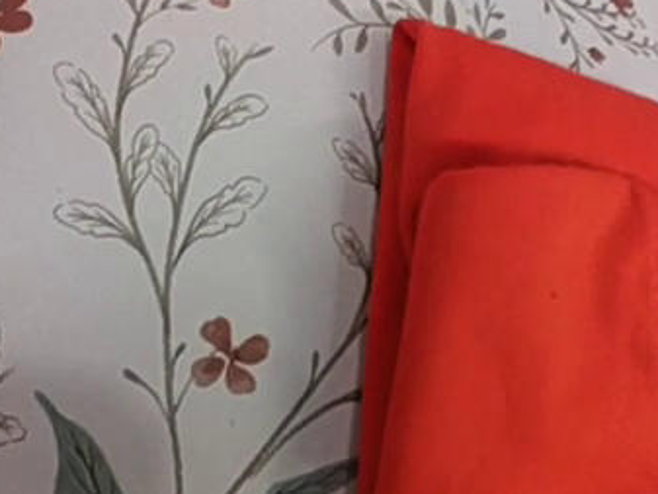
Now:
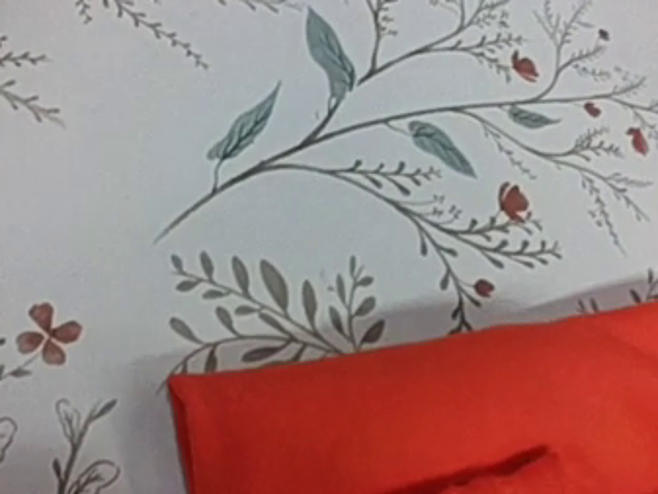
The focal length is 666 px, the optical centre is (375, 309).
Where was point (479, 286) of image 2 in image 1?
[592, 52]
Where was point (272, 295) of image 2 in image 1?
[418, 2]
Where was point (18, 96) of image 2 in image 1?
out of view
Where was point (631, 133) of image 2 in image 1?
out of view
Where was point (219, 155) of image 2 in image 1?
out of view
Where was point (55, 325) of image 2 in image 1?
out of view
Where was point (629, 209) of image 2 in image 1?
out of view
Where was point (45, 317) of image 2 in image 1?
out of view
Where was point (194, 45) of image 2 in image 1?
out of view
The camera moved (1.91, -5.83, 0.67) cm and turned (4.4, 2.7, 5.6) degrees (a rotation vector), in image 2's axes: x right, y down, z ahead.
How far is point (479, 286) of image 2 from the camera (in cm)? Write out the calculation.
Match in image 1: (592, 52)
Lens distortion: too large to triangulate
Depth ~ 17.3 cm
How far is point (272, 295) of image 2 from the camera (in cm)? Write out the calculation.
Match in image 1: (418, 2)
Lens distortion: too large to triangulate
Depth ~ 14.4 cm
